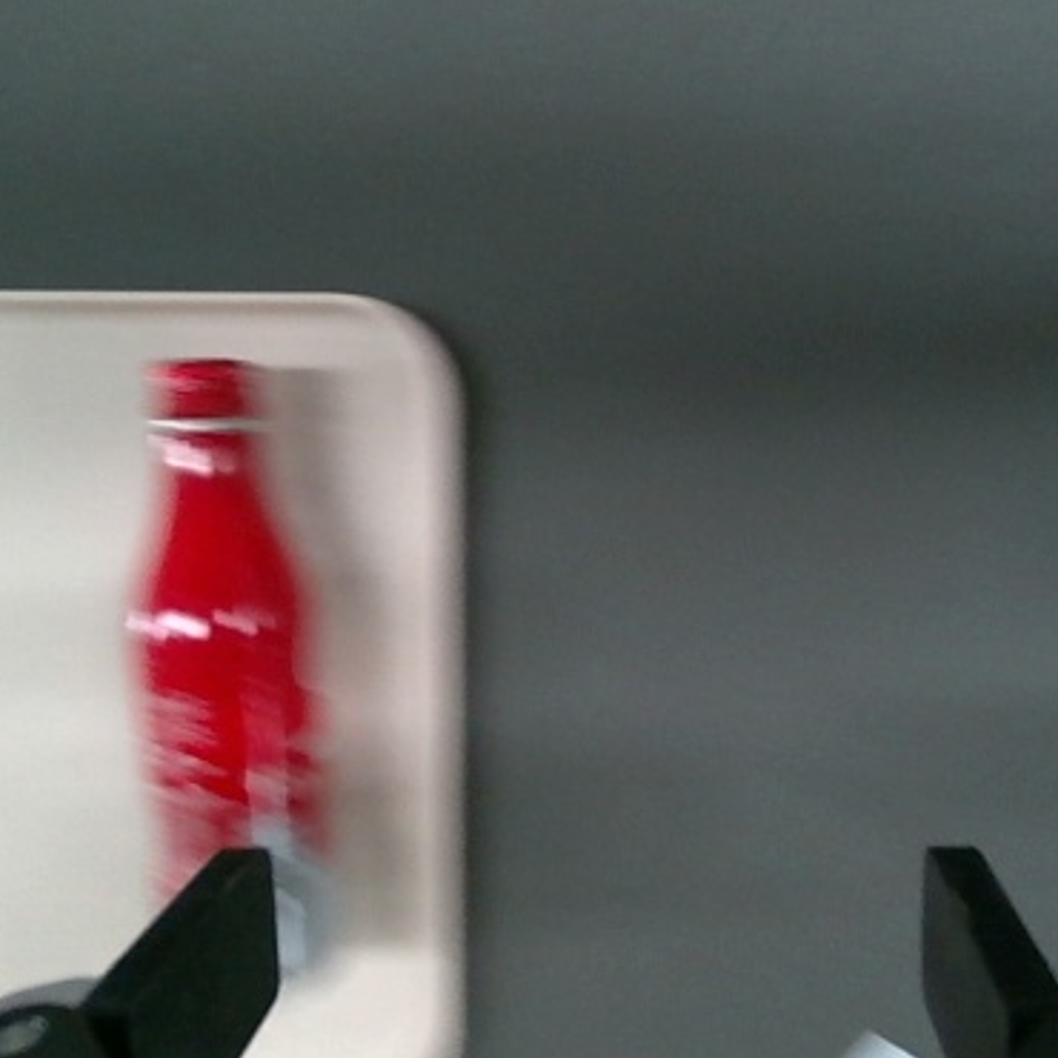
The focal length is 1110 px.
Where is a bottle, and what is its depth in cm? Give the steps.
Pixel: (233, 739)
Edges: (137, 676), (311, 657)
Size in pixels = sqrt((311 - 137)^2 + (676 - 657)^2) = 175 px
Real size ≈ 4.8 cm
Distance = focal length * real size / size in pixels = 1110 * 4.8 / 175 = 30.4 cm
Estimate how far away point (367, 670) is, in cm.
35.5
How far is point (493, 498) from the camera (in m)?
0.353
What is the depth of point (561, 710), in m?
0.356
